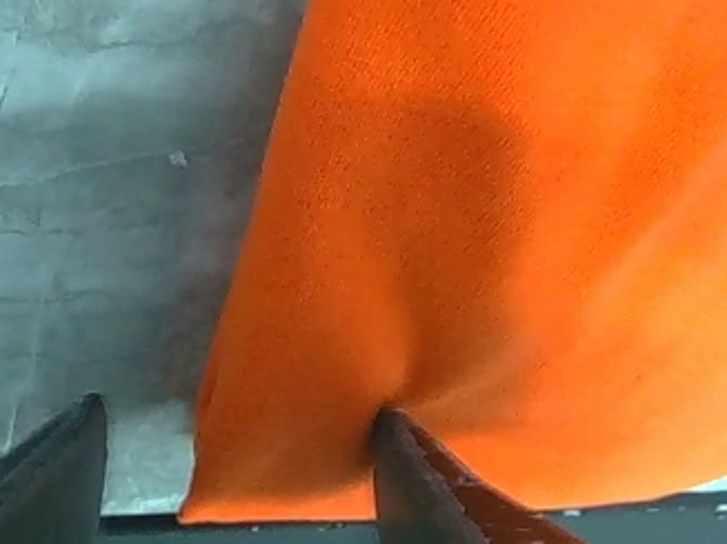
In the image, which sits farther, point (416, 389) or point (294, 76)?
point (416, 389)

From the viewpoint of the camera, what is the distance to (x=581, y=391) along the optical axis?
16.3cm

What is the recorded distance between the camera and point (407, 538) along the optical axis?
10.1cm

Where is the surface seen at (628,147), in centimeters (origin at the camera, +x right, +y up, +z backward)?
(3.9, 1.8, -13.4)

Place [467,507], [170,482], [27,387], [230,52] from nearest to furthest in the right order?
[467,507]
[230,52]
[27,387]
[170,482]

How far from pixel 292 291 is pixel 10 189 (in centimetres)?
4.3

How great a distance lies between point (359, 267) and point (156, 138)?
35 mm

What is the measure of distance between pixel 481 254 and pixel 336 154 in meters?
0.03

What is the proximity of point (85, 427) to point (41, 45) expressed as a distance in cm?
5.5

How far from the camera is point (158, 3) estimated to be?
0.366 ft

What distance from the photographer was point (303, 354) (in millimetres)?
135

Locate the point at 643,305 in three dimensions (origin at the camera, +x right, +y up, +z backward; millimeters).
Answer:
(48, -6, -155)

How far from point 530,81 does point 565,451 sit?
3.23 inches

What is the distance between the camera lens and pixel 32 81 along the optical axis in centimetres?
11.1

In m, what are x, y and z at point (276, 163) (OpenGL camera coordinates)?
(-0.012, 0.015, -0.120)

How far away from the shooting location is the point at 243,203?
134 millimetres

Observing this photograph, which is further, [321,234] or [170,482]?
[170,482]

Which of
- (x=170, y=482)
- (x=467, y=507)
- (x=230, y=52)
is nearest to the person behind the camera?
(x=467, y=507)

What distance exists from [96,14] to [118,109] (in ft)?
0.04

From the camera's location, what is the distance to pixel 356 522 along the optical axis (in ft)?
0.63

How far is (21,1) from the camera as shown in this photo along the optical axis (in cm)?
10.5

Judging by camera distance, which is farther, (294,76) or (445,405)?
(445,405)

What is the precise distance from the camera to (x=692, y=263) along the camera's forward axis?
15.3 cm
